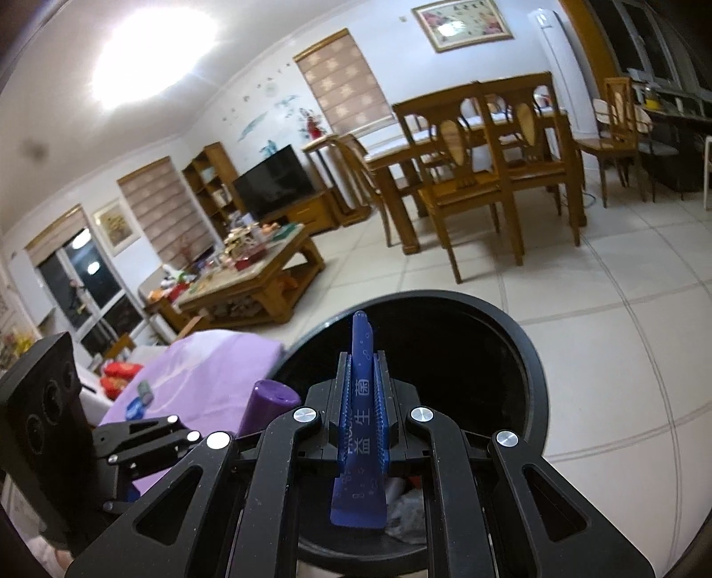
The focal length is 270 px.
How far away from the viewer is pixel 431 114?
3.397 feet

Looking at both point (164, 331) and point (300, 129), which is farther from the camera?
point (300, 129)

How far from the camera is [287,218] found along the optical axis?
3.572 m

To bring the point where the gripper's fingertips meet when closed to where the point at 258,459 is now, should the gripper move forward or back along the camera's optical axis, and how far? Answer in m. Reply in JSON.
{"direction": "back", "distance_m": 0.070}

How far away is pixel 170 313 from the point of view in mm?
2765

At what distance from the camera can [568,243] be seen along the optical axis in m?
1.348

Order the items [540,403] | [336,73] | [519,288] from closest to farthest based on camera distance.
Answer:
[540,403], [519,288], [336,73]

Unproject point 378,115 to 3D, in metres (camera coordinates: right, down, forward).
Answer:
(0.257, -2.309, 2.922)

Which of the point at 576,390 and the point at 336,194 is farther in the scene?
the point at 336,194

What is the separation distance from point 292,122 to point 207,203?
212.4 cm

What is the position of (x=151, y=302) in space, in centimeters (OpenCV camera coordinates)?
(-271.7, 4.9, 291.7)

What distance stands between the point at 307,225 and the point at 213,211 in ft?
6.769

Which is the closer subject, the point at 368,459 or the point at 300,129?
the point at 368,459

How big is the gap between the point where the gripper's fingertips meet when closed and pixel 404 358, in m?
0.229

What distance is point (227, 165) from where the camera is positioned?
375.4 centimetres

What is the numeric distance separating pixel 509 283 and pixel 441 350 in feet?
4.212

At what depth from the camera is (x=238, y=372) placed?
0.361 metres

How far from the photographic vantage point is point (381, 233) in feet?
8.836

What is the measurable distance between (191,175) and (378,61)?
3.547 meters

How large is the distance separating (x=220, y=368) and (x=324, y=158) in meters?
3.464

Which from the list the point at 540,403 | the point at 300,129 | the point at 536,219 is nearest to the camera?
the point at 540,403

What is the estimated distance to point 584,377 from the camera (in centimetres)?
74.8

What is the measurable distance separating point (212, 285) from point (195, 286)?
537 mm

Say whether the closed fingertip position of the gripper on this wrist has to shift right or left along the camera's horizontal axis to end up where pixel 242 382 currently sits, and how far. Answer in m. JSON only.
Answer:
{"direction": "left", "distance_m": 0.156}

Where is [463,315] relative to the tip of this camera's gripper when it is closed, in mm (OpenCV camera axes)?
(109, -19, 144)

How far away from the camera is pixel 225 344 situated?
1.475 feet

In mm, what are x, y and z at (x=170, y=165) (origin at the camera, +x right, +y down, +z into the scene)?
(-3249, -2317, 3576)
